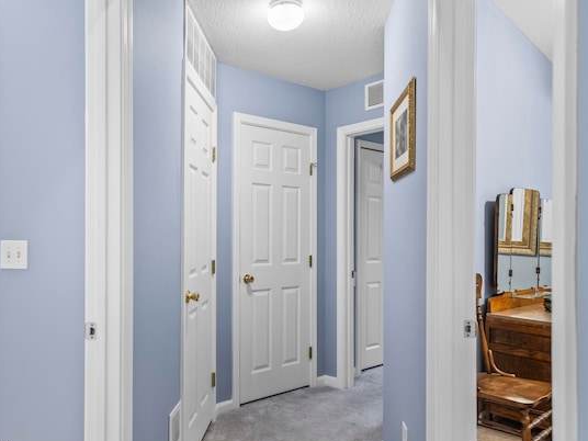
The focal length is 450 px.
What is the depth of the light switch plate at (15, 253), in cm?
168.0
